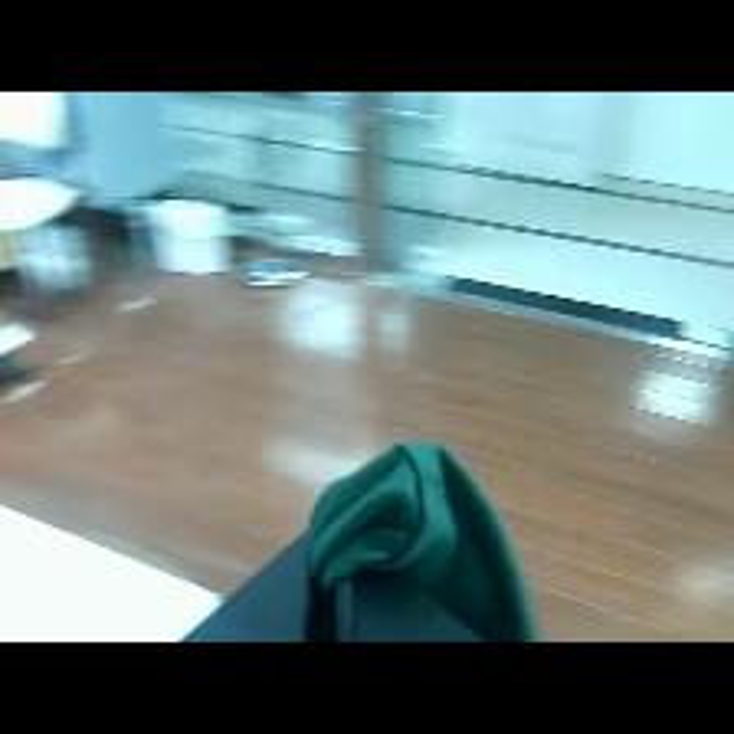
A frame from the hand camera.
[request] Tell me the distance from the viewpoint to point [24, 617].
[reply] 84.1 centimeters
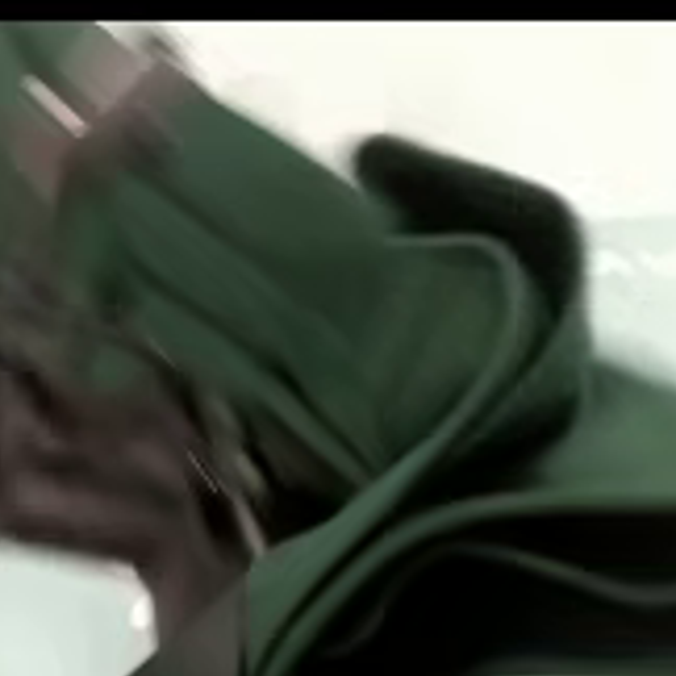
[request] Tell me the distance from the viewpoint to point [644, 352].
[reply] 37.4 centimeters
